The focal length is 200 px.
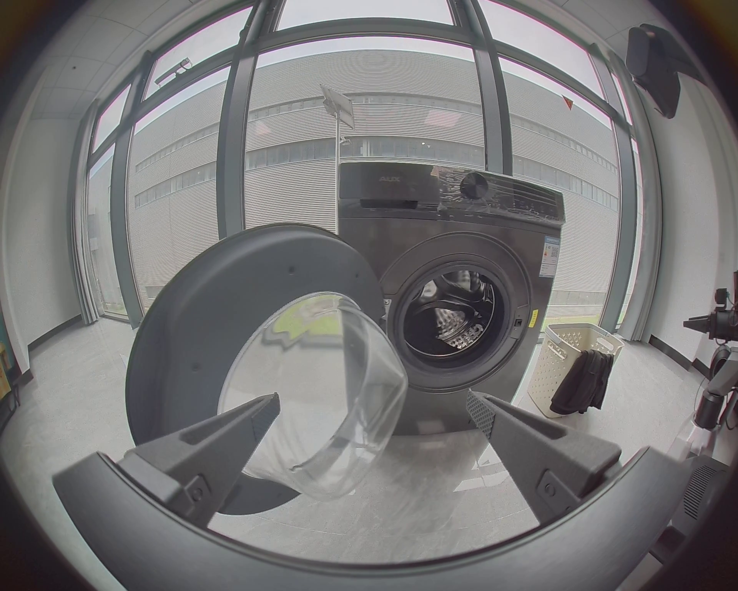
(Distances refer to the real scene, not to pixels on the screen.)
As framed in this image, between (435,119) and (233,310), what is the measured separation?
1.28 m

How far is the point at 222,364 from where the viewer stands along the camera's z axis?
14.8 cm

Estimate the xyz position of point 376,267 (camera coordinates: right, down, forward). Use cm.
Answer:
(1.9, -6.1, 44.7)

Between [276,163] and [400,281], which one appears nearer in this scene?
[400,281]

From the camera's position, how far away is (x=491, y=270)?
440 mm

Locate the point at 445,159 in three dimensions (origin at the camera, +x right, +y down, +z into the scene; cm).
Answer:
(41.9, -73.2, 90.6)

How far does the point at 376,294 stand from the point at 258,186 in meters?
1.08

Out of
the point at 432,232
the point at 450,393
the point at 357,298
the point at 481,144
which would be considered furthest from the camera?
the point at 481,144

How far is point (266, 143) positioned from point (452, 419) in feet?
5.26

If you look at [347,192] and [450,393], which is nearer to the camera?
[347,192]

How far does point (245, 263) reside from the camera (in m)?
0.16

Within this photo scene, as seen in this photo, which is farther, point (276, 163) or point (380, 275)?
point (276, 163)

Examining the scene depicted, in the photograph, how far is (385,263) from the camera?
0.44 metres

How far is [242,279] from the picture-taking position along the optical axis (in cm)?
15.7

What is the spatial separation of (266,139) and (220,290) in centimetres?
126.2

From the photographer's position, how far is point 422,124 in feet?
2.80

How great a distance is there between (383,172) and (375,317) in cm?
30.3

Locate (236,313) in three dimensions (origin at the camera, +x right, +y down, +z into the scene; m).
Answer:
(-0.115, 0.016, 0.156)

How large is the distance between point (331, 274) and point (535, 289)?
53.4cm

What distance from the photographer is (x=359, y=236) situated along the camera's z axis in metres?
0.42

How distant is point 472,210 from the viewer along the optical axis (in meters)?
0.39

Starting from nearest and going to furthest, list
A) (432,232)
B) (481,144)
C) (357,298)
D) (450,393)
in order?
1. (357,298)
2. (432,232)
3. (450,393)
4. (481,144)

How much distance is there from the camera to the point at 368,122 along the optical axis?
86.3 centimetres
